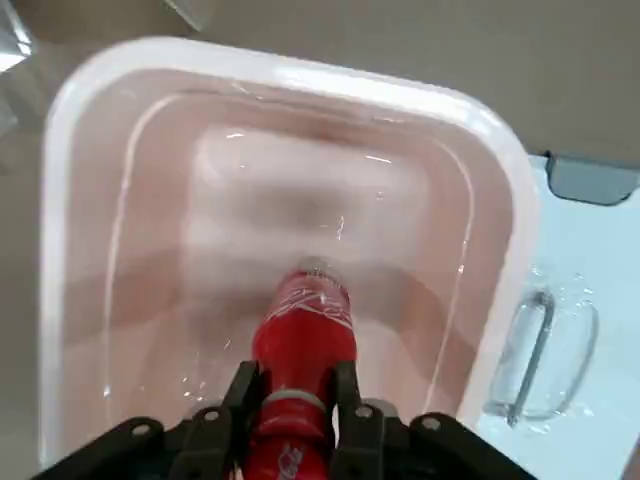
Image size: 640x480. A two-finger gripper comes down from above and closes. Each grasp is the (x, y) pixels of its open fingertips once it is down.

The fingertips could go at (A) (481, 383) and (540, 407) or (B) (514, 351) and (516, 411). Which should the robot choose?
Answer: A

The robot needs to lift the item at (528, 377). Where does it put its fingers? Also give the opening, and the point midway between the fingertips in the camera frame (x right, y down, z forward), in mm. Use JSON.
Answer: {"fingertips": [[487, 366], [543, 398]], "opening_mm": 60, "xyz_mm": [169, 122, 334]}

